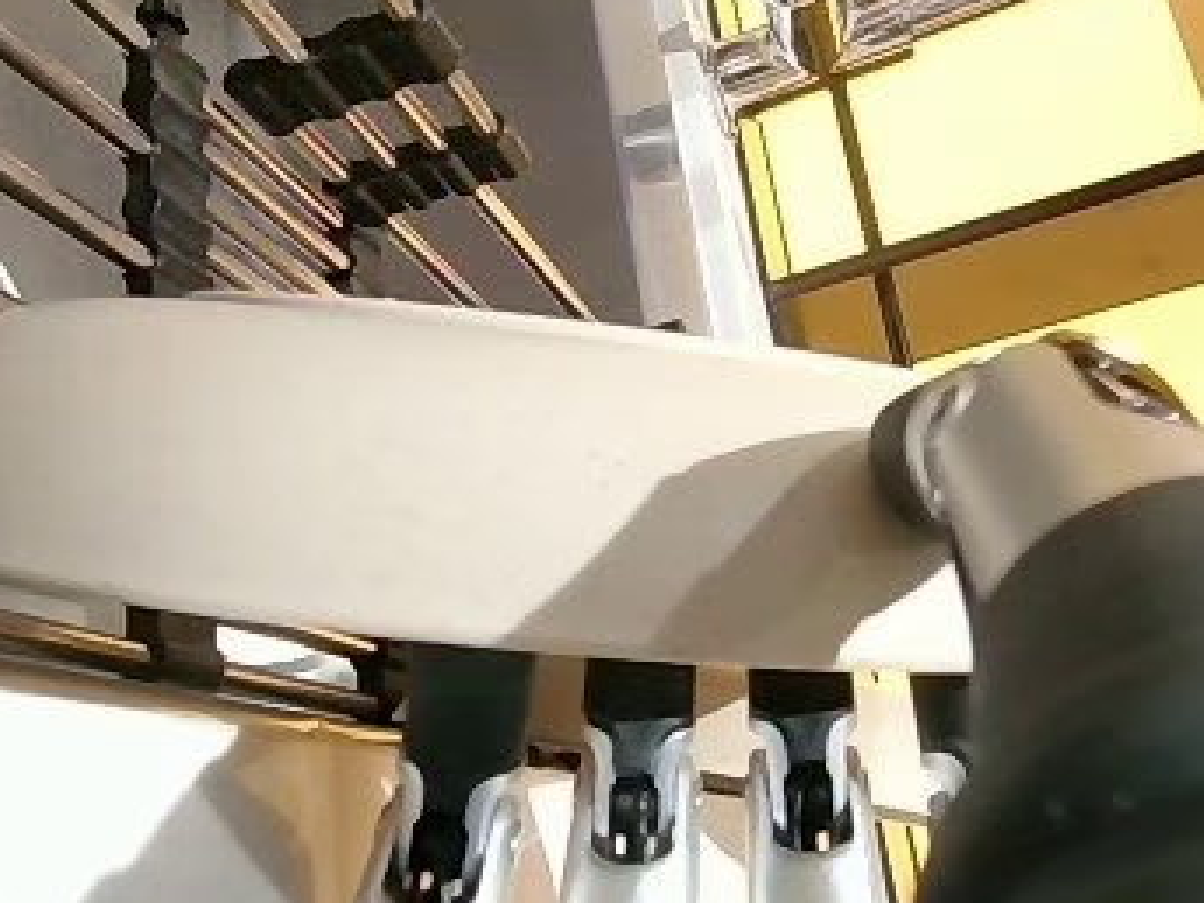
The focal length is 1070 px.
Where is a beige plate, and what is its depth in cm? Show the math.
Location: (397, 470)
Edges: (438, 638), (469, 314)
Apparent size = sqrt((469 - 438)^2 + (638 - 314)^2) = 325 px
Actual size: about 3.1 cm
Distance from the camera = focal length * actual size / apparent size = 1070 * 3.1 / 325 = 10.2 cm
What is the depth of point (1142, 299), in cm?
60.0
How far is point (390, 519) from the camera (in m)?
0.100
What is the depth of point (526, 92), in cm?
53.0
